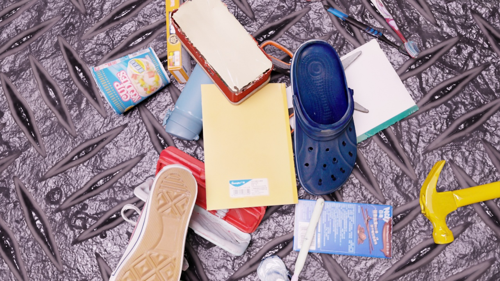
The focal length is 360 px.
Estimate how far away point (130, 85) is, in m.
0.58
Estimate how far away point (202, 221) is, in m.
0.53
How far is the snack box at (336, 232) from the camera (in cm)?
59.2
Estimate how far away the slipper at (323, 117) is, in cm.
56.7
